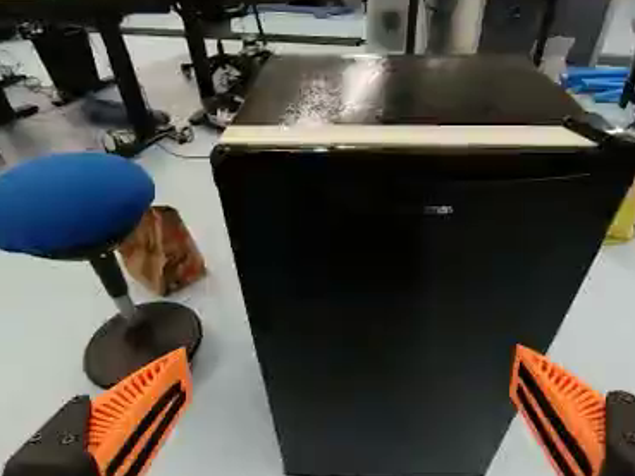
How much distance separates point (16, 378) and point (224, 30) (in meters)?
2.517

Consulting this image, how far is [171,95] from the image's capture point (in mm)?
3025

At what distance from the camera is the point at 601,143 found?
423 mm

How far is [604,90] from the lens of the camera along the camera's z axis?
2655 mm

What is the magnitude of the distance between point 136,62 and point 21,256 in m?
2.719

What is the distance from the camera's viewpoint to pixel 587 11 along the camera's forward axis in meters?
2.668

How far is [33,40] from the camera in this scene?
9.774 ft

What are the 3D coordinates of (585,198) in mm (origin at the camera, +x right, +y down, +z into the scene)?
(292, -42, 429)

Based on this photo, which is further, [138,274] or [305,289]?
[138,274]

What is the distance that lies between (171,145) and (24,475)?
2445 millimetres

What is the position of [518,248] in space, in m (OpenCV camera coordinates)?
(0.242, 0.013, 0.475)

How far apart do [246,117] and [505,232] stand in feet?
1.101

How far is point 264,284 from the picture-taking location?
1.772ft

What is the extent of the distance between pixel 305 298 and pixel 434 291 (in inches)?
6.72

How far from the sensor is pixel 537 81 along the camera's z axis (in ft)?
1.966

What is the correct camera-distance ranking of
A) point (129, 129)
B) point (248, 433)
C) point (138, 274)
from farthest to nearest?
point (129, 129) → point (138, 274) → point (248, 433)

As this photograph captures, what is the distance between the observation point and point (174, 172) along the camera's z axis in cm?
210.4

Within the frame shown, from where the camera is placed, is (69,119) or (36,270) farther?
(69,119)

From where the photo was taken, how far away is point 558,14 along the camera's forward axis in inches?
107.34

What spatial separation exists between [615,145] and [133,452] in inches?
19.42

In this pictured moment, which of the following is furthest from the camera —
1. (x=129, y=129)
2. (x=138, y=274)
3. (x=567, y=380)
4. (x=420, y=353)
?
(x=129, y=129)

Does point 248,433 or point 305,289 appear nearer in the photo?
point 305,289

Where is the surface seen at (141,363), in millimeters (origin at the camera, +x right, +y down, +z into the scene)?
(-448, 327, 1066)
